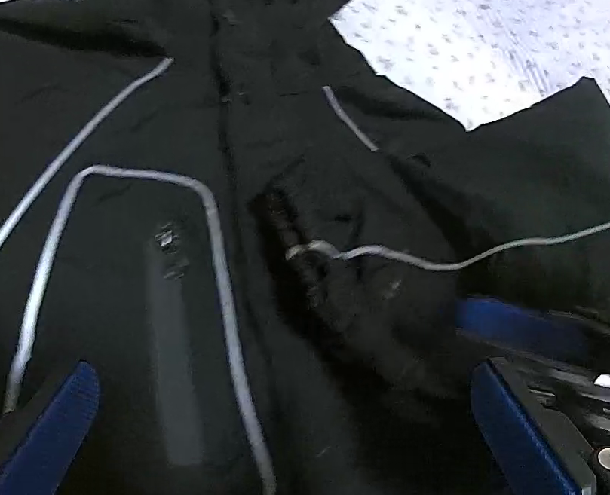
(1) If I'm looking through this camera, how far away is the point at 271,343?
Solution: 212 millimetres
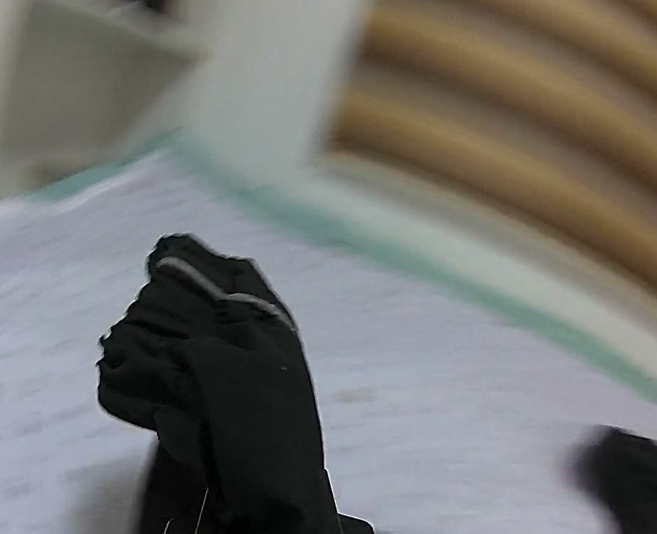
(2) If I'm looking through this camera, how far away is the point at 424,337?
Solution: 686 millimetres
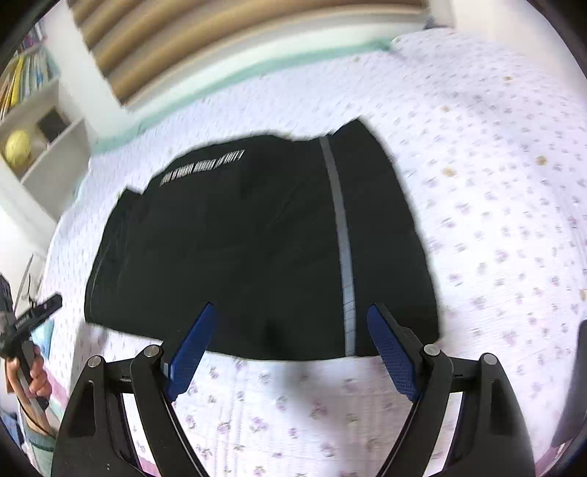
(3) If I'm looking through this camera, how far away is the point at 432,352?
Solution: 67 millimetres
